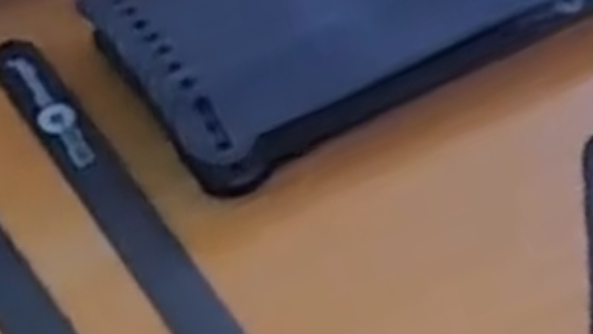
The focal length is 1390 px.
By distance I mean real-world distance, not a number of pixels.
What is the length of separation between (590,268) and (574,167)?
0.04 meters

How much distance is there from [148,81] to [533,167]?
14.1 centimetres

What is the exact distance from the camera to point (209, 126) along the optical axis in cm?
47.1

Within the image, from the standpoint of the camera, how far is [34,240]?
0.48 metres

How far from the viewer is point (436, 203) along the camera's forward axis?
1.623ft

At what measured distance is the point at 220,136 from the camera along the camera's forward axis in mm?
470

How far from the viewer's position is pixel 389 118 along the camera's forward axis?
525 mm

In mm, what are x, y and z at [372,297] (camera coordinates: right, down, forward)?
(25, 43, 464)

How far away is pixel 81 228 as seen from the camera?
18.86 inches

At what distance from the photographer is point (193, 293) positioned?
0.46 metres

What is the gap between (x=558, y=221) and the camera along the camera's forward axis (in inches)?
19.11

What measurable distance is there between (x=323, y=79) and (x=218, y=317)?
8.9 cm

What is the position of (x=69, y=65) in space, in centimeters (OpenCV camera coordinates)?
(-8.7, -3.9, 53.2)

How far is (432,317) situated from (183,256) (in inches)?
3.36

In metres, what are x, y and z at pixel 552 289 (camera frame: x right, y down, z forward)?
(0.084, 0.040, 0.465)

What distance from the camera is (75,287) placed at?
46.2 cm

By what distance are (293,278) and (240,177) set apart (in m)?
0.04
